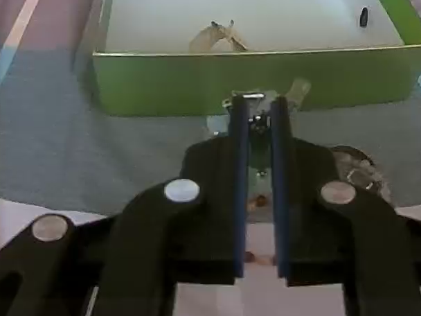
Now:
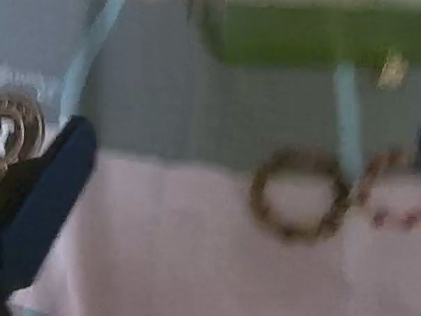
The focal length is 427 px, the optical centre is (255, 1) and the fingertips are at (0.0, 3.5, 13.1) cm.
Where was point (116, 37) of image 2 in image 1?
[8, 87]
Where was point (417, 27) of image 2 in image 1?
[294, 67]
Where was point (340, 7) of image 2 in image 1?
[215, 52]
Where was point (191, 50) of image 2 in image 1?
[74, 99]
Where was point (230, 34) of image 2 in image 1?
[107, 83]
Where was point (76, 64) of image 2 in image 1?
out of view
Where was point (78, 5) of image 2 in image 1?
out of view
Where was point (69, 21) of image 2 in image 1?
out of view
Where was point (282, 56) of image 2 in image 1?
[157, 104]
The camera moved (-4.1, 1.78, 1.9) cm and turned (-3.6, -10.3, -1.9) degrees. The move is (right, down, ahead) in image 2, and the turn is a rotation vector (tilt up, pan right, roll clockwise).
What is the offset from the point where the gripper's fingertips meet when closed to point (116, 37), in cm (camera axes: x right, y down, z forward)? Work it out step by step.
In image 1: (8, 87)
Lens distortion: too large to triangulate
Depth by eye ≈ 33.7 cm
Right of the camera ≈ -11.4 cm
Down from the camera ≈ 3.0 cm
From the fingertips = (right, down, depth) − fingertips = (-11.4, 3.0, 33.7) − (0.0, 3.5, 13.1) = (-11.4, -0.5, 20.6) cm
Between the fingers? no
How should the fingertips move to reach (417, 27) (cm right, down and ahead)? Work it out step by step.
In image 1: (294, 67)
Lens distortion: too large to triangulate
Depth by eye ≈ 29.6 cm
Right of the camera ≈ 11.8 cm
Down from the camera ≈ 1.9 cm
From the fingertips = (right, down, depth) − fingertips = (11.8, 1.9, 29.6) − (0.0, 3.5, 13.1) = (11.8, -1.6, 16.5) cm
Between the fingers? no
